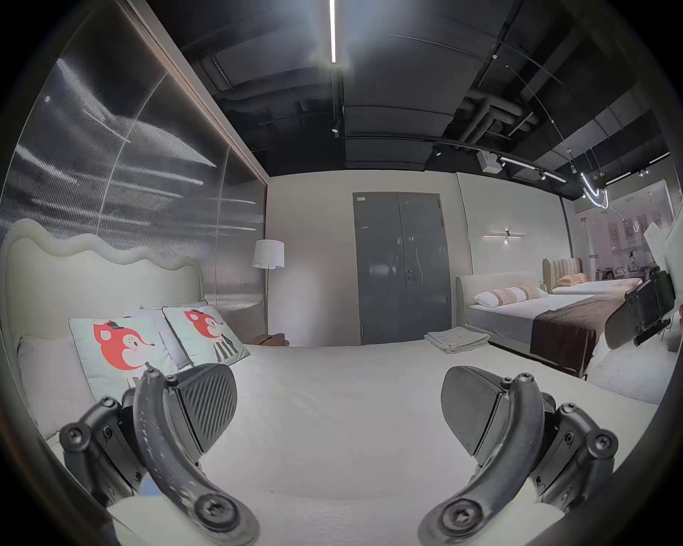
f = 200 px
closer one? the spot at pixel (477, 171) / the spot at pixel (241, 117)
=> The spot at pixel (241, 117).
Estimate the distance that separates the spot at pixel (477, 171) and the spot at pixel (408, 338). Measure in feet.
=> Around 11 ft.
Quick sanity check: the spot at pixel (224, 239) more than 10 ft out from the camera?
=> No.
Give the depth of the spot at pixel (256, 250) relative to the camera. Measure in feet.
=> Around 7 ft.
Compute the depth of the spot at pixel (274, 225) in camera coordinates. Measure in feet.
=> Around 10 ft.
Does the spot at pixel (408, 338) lie beyond 7 ft of the camera?
=> Yes.
The spot at pixel (411, 305) — depth in feet?
=> Around 9 ft.
